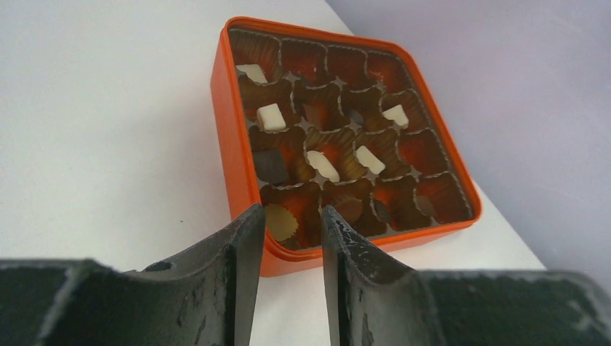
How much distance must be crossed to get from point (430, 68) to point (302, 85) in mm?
216

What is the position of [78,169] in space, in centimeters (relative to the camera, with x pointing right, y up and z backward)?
(-14.2, 0.4, -19.3)

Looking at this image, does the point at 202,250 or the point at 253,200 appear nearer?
the point at 202,250

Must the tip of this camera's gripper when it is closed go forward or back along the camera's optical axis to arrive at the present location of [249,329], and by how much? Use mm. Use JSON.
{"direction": "back", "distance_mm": 33}

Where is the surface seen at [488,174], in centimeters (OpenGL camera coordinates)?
(22.4, 0.1, -37.5)

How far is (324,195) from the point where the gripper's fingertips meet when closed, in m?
0.063

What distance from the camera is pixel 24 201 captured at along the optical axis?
174 mm

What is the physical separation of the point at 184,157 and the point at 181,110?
0.042 m

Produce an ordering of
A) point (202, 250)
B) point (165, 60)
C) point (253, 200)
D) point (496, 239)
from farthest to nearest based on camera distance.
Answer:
point (496, 239) → point (165, 60) → point (253, 200) → point (202, 250)

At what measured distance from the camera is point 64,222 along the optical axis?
0.582 ft

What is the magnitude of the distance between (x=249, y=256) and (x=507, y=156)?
35.2 centimetres

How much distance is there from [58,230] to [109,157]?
0.053 m

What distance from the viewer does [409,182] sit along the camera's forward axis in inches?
9.42

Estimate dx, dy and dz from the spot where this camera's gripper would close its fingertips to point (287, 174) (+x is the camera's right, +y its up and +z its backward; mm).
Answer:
(-6, 18, -67)

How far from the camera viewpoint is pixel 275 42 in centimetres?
24.4

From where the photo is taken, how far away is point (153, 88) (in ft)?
0.783

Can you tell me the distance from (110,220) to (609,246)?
0.460 meters

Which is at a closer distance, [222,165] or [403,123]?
[222,165]

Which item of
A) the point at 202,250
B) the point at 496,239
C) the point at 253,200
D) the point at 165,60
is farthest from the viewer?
the point at 496,239

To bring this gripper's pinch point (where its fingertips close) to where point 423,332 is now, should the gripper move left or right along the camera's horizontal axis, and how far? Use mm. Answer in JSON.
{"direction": "right", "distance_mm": 19}

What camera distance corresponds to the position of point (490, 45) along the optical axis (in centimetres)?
32.1

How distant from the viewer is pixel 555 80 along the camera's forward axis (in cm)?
29.5

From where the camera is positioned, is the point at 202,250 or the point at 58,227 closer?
the point at 202,250

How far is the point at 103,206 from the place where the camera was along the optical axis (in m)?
0.189

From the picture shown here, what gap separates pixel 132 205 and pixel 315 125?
141 millimetres

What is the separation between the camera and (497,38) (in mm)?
314

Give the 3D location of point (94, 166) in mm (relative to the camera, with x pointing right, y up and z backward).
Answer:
(-135, 5, -197)
